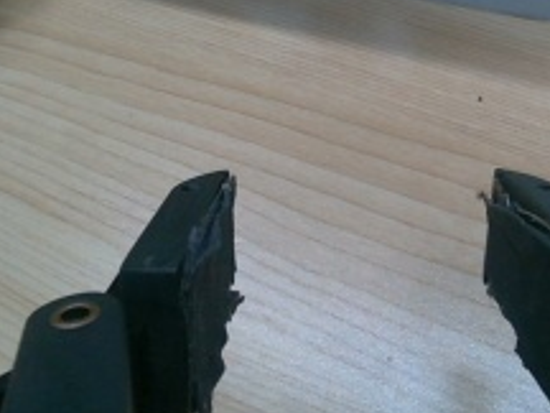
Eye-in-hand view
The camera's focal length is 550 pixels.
Prompt: Tell me the distance from the viewpoint to point (446, 3). Report lengths in mm. Answer in JSON.
Response: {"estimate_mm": 217}

Prompt: Point (406, 166) and point (120, 1): which of them is farther from the lens? Answer in JSON.
Response: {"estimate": "point (120, 1)"}

Prompt: When you look at this photo, can you tell me which of the two, point (439, 312) or point (243, 217), is positioned farther away from the camera that took it? Answer in JSON.
Response: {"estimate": "point (243, 217)"}

Prompt: Looking at this photo, what's the depth of point (515, 77) (mm)? Answer in JSON.
Response: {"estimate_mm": 188}

Prompt: How far off is point (439, 312) from point (515, 77) (mm)? Answer in JSON.
Response: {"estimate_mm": 94}

